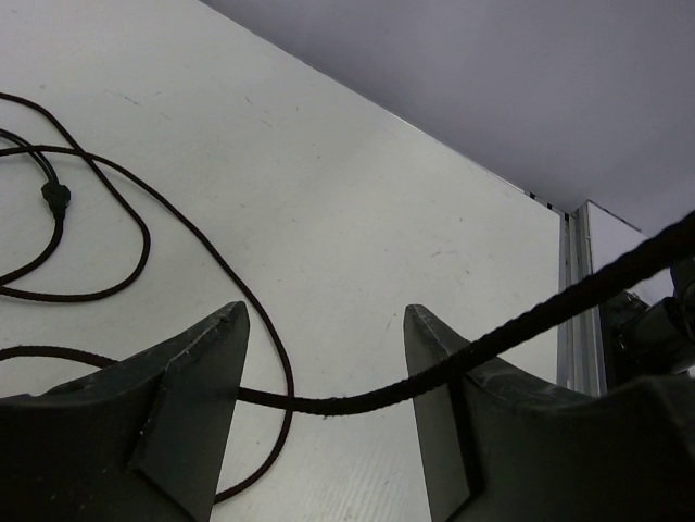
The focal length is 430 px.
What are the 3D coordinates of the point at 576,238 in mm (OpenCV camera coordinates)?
(322, -36, 575)

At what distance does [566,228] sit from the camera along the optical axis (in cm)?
58.4

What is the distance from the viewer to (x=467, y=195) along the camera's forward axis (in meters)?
0.528

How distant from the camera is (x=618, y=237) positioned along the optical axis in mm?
606

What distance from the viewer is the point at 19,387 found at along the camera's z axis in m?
0.218

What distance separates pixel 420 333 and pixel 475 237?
383 mm

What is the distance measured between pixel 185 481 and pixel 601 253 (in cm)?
59.9

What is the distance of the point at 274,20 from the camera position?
0.652 metres

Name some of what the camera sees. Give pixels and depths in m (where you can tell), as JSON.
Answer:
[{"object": "cord", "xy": [326, 405]}, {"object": "metal rail", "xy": [576, 256], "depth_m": 0.537}]

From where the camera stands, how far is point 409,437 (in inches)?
11.18

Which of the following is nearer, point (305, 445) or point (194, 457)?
point (194, 457)

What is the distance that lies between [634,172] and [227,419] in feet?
2.227

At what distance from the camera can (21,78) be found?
0.368m

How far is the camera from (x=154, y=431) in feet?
0.251

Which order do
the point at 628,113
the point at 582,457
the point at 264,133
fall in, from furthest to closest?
the point at 628,113 > the point at 264,133 > the point at 582,457

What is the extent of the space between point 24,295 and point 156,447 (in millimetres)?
227

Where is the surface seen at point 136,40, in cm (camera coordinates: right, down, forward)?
(-23.0, -25.4, 47.8)

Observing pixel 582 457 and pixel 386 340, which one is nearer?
pixel 582 457
